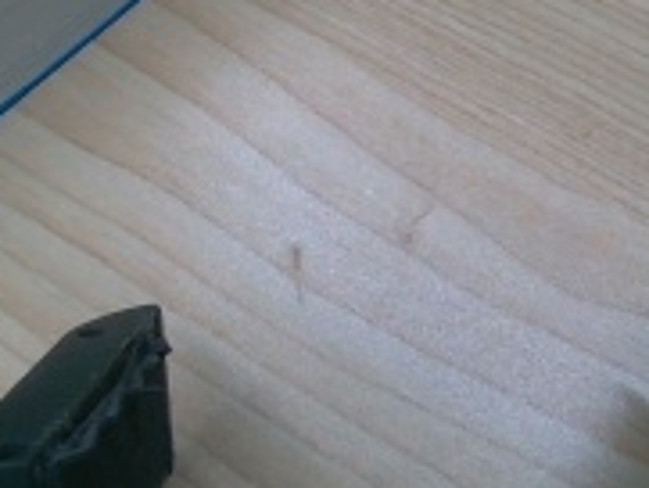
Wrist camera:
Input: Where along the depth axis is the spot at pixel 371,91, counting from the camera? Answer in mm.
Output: 137
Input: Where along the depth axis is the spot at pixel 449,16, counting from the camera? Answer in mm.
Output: 145
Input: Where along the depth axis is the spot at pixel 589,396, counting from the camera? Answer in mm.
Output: 106
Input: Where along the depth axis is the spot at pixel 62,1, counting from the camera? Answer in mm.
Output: 136
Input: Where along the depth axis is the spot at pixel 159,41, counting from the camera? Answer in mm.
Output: 144
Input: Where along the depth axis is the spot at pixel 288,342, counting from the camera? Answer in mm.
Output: 112
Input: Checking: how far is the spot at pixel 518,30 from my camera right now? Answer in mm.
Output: 143
